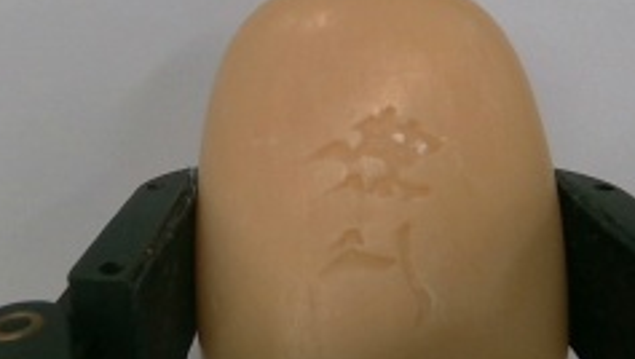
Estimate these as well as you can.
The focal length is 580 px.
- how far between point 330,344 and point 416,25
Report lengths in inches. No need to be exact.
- 2 inches
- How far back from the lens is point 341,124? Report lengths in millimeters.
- 78 millimeters
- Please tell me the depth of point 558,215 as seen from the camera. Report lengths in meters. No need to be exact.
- 0.09 meters
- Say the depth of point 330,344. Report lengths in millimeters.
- 72 millimeters
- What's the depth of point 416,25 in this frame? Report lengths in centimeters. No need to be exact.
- 8 centimeters
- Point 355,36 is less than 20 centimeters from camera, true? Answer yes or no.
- yes
